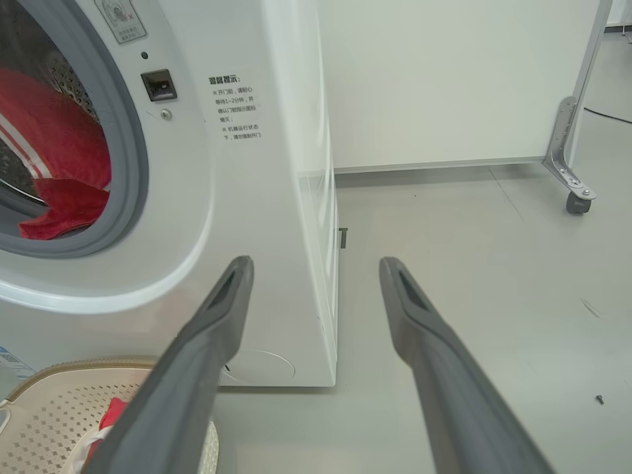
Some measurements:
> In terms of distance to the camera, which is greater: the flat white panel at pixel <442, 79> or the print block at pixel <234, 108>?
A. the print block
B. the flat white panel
B
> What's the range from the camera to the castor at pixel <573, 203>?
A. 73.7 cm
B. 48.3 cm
A
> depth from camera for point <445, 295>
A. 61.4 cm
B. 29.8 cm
A
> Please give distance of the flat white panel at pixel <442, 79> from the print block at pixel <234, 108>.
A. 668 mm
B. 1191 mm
A
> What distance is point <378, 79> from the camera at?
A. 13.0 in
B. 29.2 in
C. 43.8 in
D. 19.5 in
B
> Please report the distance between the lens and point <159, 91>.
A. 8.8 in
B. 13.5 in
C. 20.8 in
A
